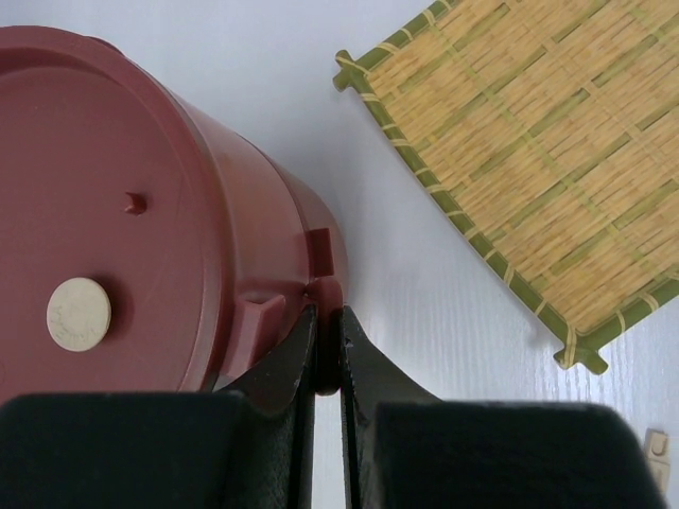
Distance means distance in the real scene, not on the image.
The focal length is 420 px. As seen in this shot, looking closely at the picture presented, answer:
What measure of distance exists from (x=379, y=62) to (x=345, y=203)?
3.41 inches

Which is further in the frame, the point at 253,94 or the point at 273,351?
the point at 253,94

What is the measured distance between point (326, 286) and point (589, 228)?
0.17 m

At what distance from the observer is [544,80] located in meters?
0.24

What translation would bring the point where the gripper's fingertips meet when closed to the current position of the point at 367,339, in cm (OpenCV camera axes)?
(1.2, 0.3, -3.3)

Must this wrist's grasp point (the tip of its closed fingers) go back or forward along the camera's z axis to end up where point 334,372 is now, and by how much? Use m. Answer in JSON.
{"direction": "back", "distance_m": 0.026}

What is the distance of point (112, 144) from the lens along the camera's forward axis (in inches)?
4.60

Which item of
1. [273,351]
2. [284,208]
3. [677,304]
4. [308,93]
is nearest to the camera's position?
[273,351]

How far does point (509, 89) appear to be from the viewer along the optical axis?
0.24 m

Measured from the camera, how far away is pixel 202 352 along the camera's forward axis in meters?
0.10

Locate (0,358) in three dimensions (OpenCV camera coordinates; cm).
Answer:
(-10.6, 3.2, 12.8)

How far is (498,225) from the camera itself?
9.31 inches

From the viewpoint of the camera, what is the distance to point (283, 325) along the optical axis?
0.12m

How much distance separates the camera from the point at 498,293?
0.793 feet

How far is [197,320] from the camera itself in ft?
0.35

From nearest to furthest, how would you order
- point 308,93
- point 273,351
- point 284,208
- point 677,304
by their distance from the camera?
point 273,351, point 284,208, point 677,304, point 308,93

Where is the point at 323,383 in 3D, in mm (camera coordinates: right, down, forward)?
(-5, 36, 120)

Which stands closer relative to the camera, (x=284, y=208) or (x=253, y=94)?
(x=284, y=208)

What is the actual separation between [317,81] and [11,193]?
200mm

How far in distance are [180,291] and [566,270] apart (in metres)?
0.20

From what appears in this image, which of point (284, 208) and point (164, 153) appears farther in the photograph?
point (284, 208)

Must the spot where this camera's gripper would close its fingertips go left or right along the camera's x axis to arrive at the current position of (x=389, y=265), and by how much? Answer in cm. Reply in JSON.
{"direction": "right", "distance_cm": 3.5}

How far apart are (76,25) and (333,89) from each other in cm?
23.1

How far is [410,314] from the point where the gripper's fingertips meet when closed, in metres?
0.12

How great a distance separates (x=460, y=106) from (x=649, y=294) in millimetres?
144

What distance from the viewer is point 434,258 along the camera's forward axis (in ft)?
0.83

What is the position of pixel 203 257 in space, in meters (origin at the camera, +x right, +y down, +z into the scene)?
(-0.034, 0.000, 0.103)
